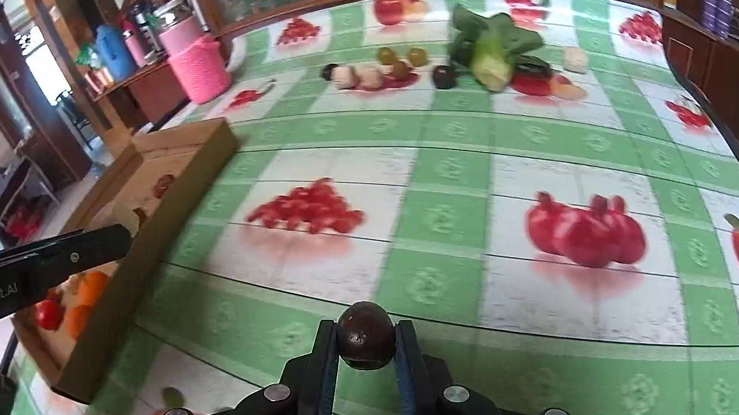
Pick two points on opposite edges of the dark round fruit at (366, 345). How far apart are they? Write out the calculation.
Physical size ≈ 2.5 cm
Endpoints: (366, 301), (366, 370)
Apparent size = 370 - 301 = 69 px
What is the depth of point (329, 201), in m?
0.239
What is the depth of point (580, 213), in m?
0.182
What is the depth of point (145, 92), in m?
1.292
